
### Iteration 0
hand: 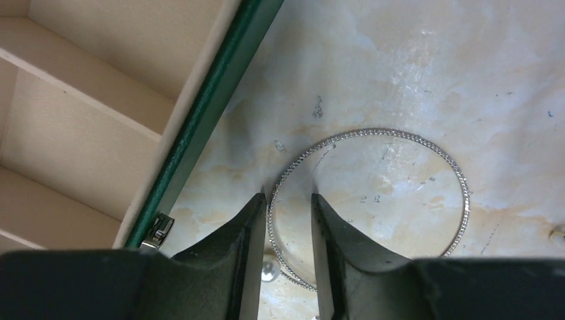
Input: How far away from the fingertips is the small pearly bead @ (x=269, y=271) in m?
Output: 0.056 meters

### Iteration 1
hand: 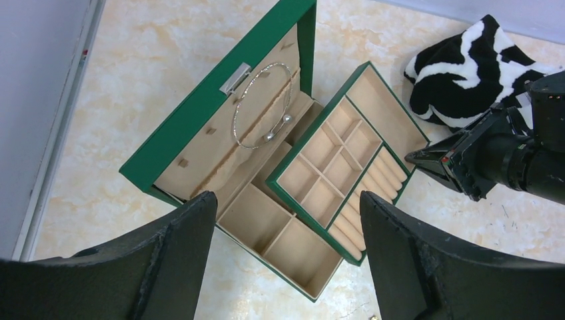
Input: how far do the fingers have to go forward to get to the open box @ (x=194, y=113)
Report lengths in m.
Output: 0.095 meters
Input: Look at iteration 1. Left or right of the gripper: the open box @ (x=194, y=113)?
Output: Left
